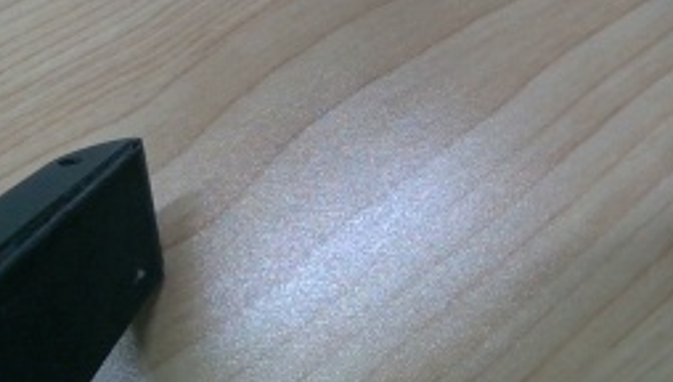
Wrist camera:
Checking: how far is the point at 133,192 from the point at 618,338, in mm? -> 77 mm
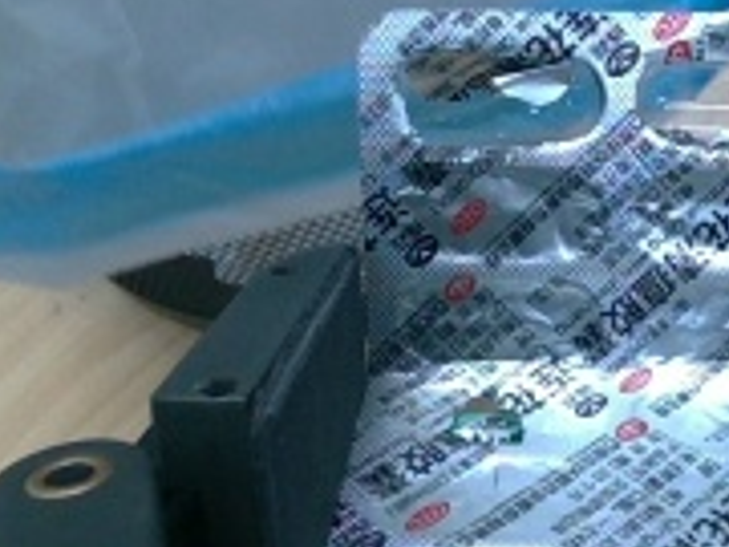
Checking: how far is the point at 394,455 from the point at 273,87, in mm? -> 63 mm
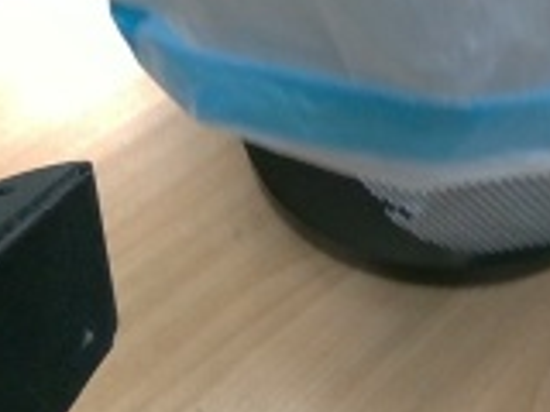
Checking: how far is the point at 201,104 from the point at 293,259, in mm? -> 137 mm
